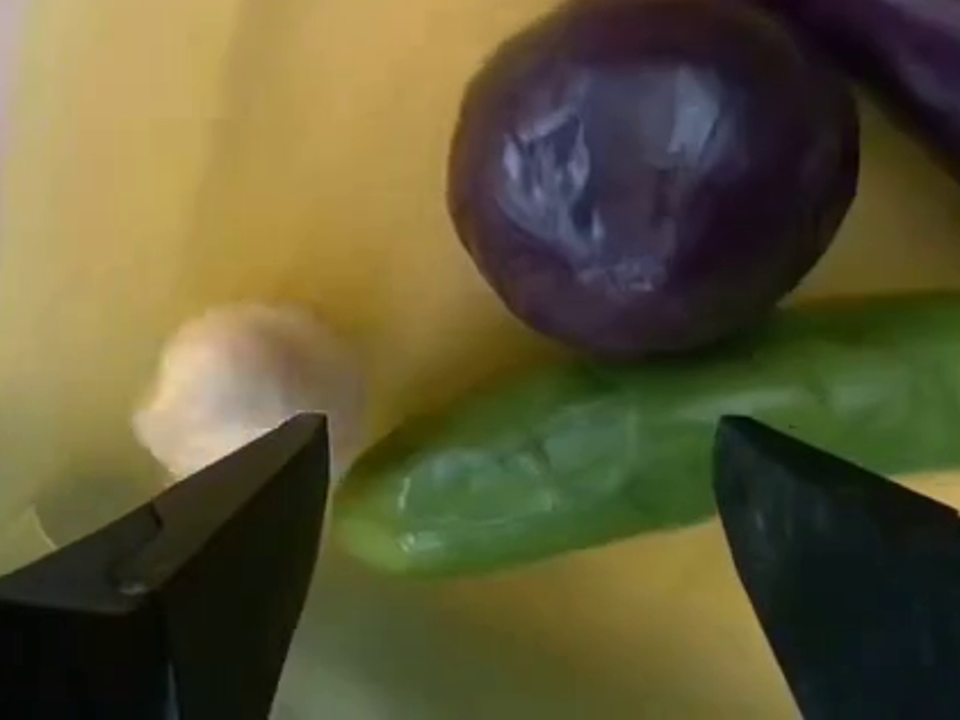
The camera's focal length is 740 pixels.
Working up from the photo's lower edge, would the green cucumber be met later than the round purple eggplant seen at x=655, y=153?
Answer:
No
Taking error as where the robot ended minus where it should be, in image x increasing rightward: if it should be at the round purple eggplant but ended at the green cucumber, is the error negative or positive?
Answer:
Positive
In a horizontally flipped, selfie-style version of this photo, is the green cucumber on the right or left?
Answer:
Left
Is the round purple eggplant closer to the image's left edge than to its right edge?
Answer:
No
